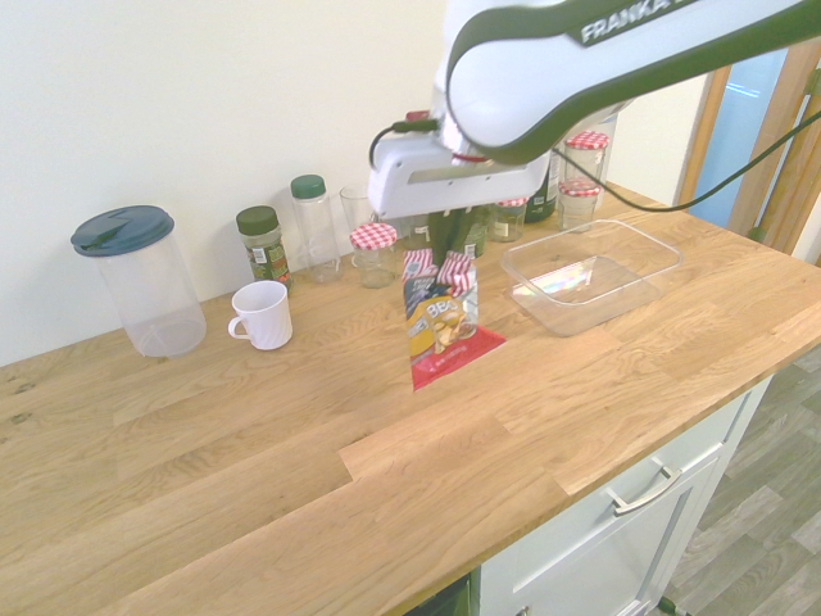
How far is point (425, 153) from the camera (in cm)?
48.4
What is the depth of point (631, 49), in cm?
27.8
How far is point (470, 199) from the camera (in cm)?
54.8
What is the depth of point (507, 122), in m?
0.330
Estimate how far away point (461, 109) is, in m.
0.348
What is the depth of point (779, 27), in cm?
24.1
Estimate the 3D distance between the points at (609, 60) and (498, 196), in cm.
27.8
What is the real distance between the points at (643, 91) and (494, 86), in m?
0.088
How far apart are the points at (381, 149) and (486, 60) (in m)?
0.174
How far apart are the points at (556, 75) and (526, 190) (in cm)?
27.3
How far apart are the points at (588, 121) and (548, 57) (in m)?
0.075
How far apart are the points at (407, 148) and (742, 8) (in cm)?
28.6
